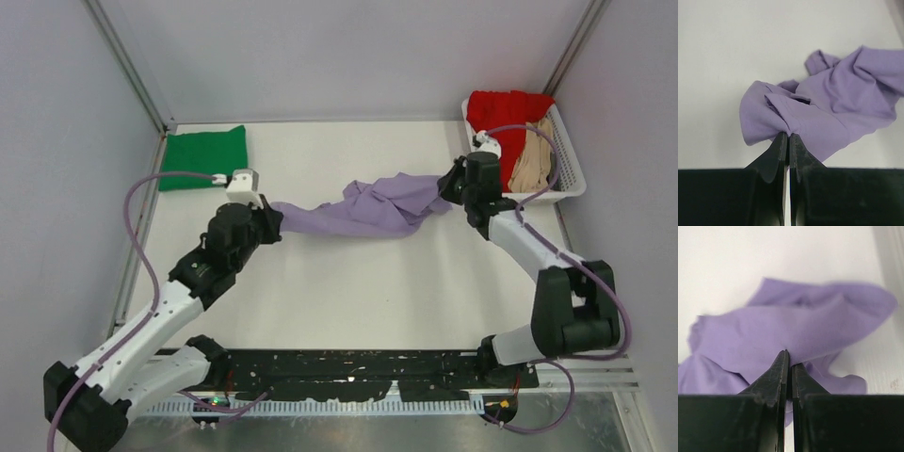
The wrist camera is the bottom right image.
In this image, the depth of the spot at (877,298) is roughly 24 centimeters.
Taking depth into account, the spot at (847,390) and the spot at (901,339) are 9 centimeters apart.
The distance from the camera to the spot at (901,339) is 24 centimeters.
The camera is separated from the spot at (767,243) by 34 centimeters.
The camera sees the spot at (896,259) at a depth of 26 centimeters.
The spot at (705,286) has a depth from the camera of 38 centimeters.
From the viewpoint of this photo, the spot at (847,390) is 24 centimeters away.
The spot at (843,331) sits 22 centimeters from the camera.
